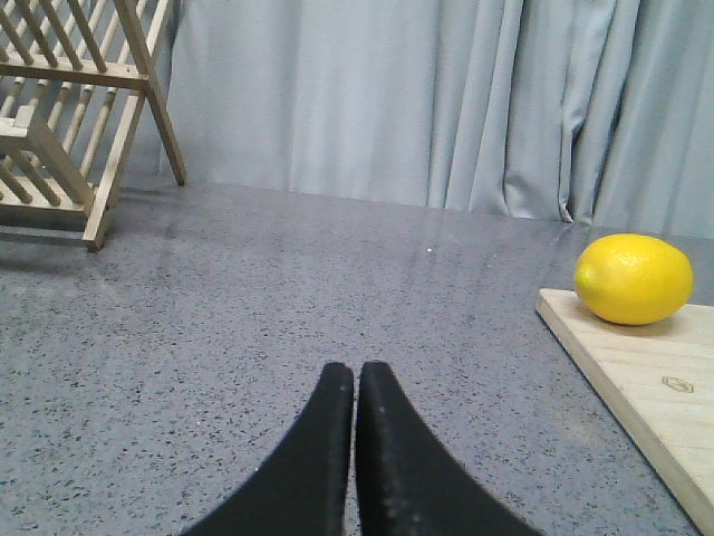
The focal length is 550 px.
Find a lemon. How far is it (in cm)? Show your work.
Location: (635, 280)
Opposite edges: (634, 233), (634, 325)
Apparent span = 325 - 233 = 92 px
Actual span ~ 6.5 cm
Depth = focal length * actual span / apparent span = 550 * 6.5 / 92 = 38.9 cm
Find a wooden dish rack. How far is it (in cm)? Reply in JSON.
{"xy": [70, 106], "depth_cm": 55.5}
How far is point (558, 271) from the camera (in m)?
0.56
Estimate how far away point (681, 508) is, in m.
0.25
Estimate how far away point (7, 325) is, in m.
0.34
